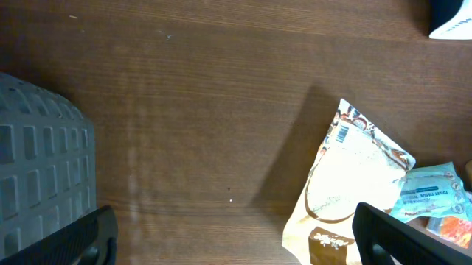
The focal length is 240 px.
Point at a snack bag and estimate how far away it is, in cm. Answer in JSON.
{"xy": [433, 198], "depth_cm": 32.3}
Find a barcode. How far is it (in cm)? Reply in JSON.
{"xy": [344, 129], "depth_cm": 32.1}
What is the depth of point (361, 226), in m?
0.090
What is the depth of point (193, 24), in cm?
33.1
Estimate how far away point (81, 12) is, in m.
0.319
